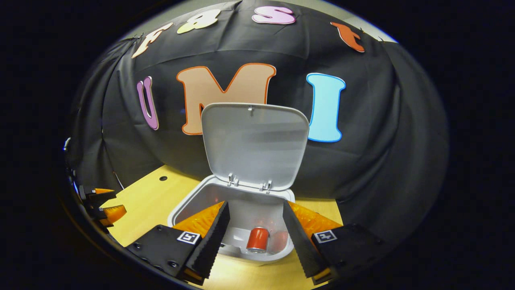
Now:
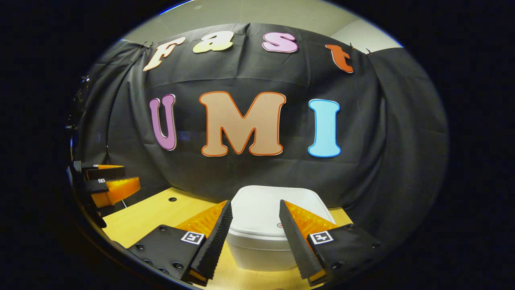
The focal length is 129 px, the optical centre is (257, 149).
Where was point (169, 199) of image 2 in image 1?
[160, 178]
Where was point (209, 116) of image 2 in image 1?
[187, 92]
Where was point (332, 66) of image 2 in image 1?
[338, 41]
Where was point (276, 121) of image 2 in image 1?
[262, 96]
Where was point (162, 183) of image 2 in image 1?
[154, 161]
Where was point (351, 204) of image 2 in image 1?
[346, 198]
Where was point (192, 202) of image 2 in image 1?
[181, 181]
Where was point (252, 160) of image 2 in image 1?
hidden
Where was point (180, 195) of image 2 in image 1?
[170, 173]
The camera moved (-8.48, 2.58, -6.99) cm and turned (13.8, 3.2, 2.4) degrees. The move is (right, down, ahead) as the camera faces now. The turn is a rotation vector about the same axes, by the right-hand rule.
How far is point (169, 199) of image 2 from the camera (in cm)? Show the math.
In image 1: (160, 178)
Lens distortion: too large to triangulate
Depth ≈ 54.9 cm
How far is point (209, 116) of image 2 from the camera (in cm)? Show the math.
In image 1: (187, 92)
Lens distortion: too large to triangulate
Depth ≈ 46.3 cm
